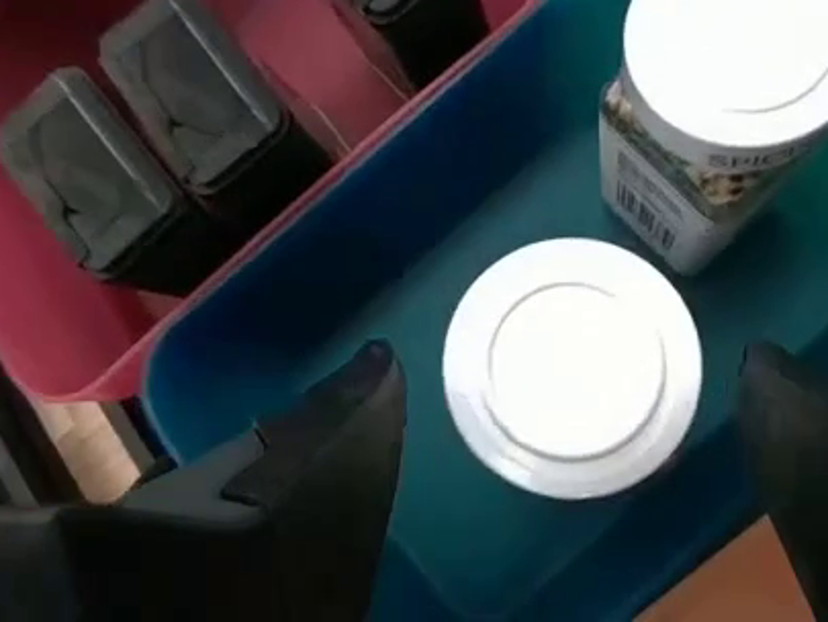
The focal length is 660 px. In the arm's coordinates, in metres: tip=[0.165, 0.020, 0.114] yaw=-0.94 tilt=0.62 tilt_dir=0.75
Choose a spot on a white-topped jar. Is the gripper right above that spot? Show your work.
White-topped jar: at (575, 367)
Going straight down, the gripper lands at: (568, 379)
Offset right in the image ~ 0.001 m
Offset up in the image ~ 0.002 m
Image right, in the arm's axes = (cos(yaw), sin(yaw)) = (cos(-0.94), sin(-0.94)) = (0.590, -0.808)
Image up, in the arm's axes = (-sin(yaw), cos(yaw)) = (0.808, 0.590)
Move = offset right * image right + offset up * image up = 0.001 * (0.590, -0.808) + 0.002 * (0.808, 0.590) = (0.002, 0.000) m
Goal = tip + move = (0.165, 0.020) + (0.002, 0.000) = (0.167, 0.020) m
Length of the move = sqrt(0.002**2 + 0.000**2) = 0.002 m
Lined up (within 0.02 m)? 0.002 < 0.02, so yes
